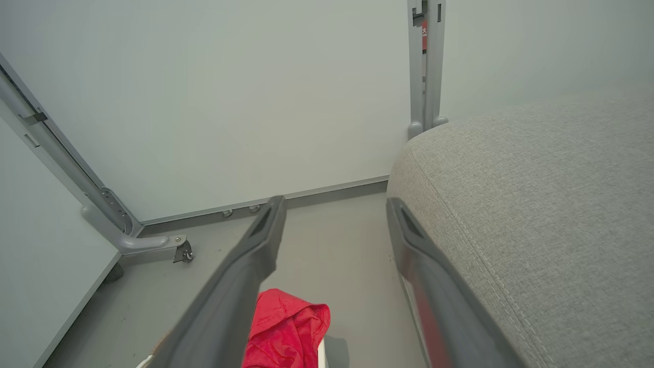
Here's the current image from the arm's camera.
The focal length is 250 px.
Question: How far from the spot at pixel column 80, row 229 is the spot at pixel column 313, row 189 (cm)? Number only.
Answer: 69.5

Question: How far from the spot at pixel column 334, row 311 is the spot at pixel column 533, row 221 (cm)? Number only.
Answer: 47.3

Question: How far from the spot at pixel column 260, row 236 is the spot at pixel column 126, row 234 (cm)? Number only.
Answer: 96.6

Question: Checking: how far is the spot at pixel column 533, row 221 from my camera right now (cm)? Number only.
Answer: 22.5

